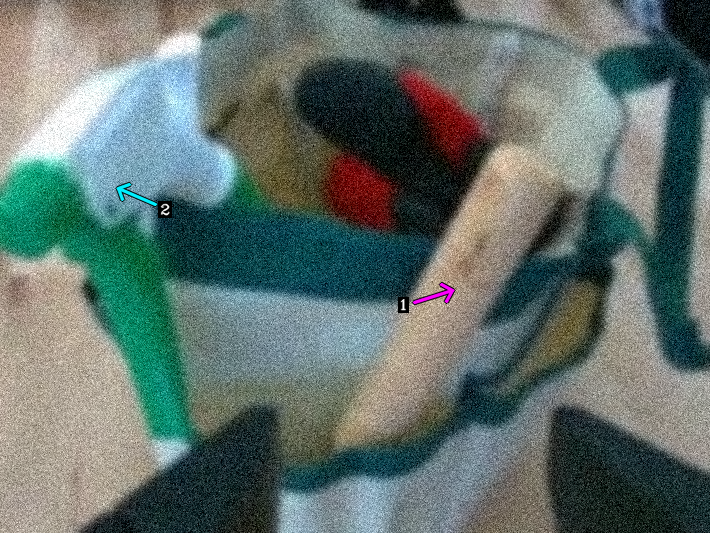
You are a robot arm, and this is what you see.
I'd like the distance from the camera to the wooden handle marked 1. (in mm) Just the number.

182

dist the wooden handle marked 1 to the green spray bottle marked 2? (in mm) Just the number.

74

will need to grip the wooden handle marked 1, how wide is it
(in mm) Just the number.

17

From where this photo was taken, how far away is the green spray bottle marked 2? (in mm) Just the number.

168

